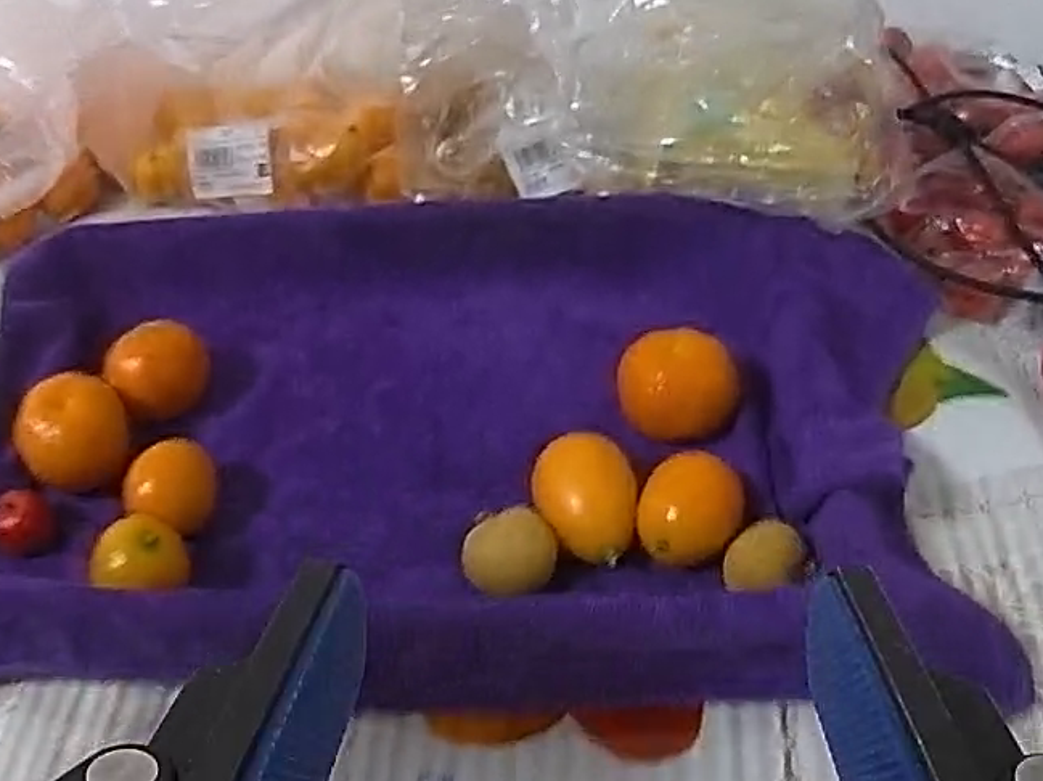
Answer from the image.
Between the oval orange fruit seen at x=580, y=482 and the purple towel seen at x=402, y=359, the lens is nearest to the oval orange fruit.
